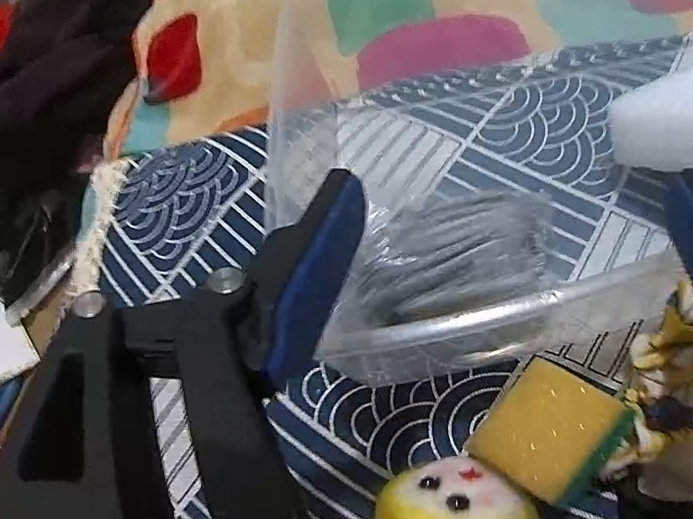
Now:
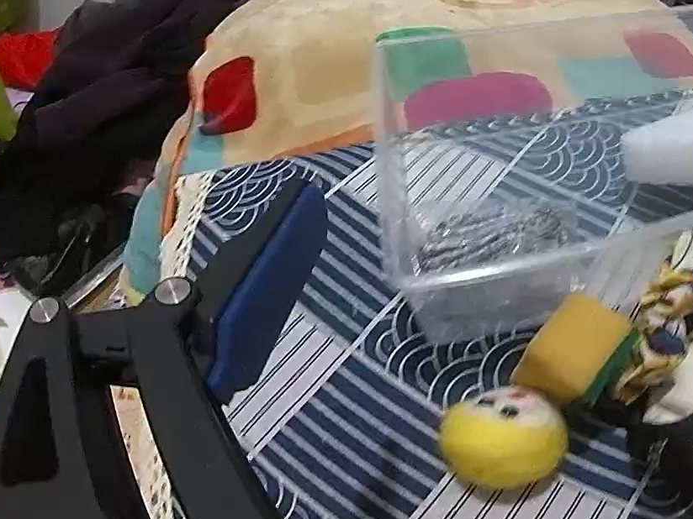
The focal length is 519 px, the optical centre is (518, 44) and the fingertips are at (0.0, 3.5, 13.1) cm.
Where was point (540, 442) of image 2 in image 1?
out of view
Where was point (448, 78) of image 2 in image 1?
[409, 23]
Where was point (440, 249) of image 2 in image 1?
[377, 265]
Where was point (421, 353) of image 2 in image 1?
[357, 398]
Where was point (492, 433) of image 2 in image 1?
out of view
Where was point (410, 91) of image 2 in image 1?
[364, 43]
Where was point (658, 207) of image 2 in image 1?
[657, 193]
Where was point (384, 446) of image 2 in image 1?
[315, 512]
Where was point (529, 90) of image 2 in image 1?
[501, 34]
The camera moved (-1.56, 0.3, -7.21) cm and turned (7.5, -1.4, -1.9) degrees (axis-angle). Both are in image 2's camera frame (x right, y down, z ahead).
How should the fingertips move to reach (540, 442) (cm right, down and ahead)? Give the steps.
Match in image 1: out of view, so can't triangulate
Depth ~ 14.6 cm
Right of the camera ~ 0.8 cm
Down from the camera ~ 14.4 cm
Offset = (right, down, depth) - fingertips = (0.8, 14.4, 14.6) - (0.0, 3.5, 13.1) = (0.8, 10.9, 1.5) cm
Between the fingers? no
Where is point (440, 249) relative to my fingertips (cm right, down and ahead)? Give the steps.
Match in image 1: (377, 265)
Lens distortion: large, but it mostly cancels out here
Without the rotation = (377, 265) rotated by (-7.5, 1.4, 1.9) degrees = (373, 344)
Parallax in y = 344 - 249 = 95 px
Pixels from centre = 344 - 44 = 300 px
Depth = (focal length * move down - pixels from centre * move ahead) / parallax = (519 * 0.3 - 300 * (-7.21)) / 95 = (155.7 - (-2163)) / 95 = 2318.7 / 95 = 24.4 cm
Right of the camera ~ -3.9 cm
Down from the camera ~ 10.3 cm
Offset = (right, down, depth) - fingertips = (-3.9, 10.3, 24.4) - (0.0, 3.5, 13.1) = (-3.9, 6.8, 11.3) cm
Between the fingers? no
